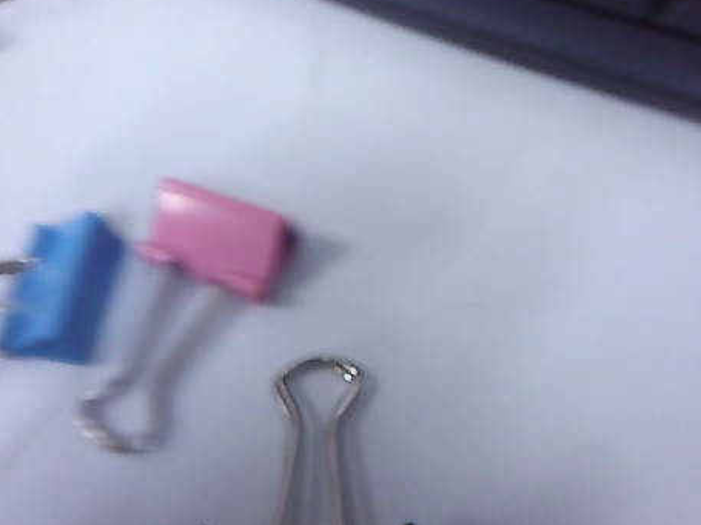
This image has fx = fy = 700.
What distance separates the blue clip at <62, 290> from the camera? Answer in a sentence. It's 12.3 cm away.
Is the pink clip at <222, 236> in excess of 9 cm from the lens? yes
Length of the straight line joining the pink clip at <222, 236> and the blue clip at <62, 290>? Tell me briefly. About 2.9 cm.
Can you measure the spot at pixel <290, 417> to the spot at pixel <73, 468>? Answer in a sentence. It's about 3.6 cm.
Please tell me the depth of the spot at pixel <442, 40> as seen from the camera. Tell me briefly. 16.2 cm.
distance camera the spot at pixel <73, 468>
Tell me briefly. Close to 11.7 cm.
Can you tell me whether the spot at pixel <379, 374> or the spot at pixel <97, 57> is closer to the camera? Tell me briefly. Looks like the spot at pixel <379, 374>.
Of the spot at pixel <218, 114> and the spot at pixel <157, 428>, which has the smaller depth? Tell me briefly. Going with the spot at pixel <157, 428>.
